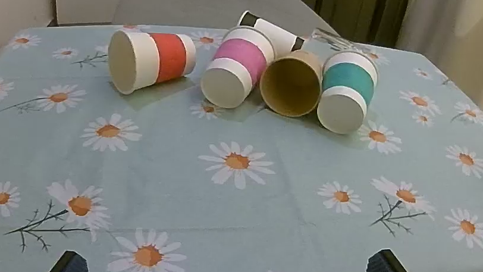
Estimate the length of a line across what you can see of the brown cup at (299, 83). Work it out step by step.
Physical span ≈ 6.9 cm
Edges: (261, 81), (321, 85)
Span in pixels = sqrt((321 - 261)^2 + (85 - 81)^2) = 60 px
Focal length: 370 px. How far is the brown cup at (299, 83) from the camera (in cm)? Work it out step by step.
Distance from the camera = focal length * physical span / span in pixels = 370 * 6.9 / 60 = 42.5 cm
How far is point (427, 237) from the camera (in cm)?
29.9
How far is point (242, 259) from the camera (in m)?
0.265
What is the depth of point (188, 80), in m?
0.460
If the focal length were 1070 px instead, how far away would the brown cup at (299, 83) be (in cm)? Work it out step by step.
Distance from the camera = focal length * physical span / span in pixels = 1070 * 6.9 / 60 = 123.0 cm
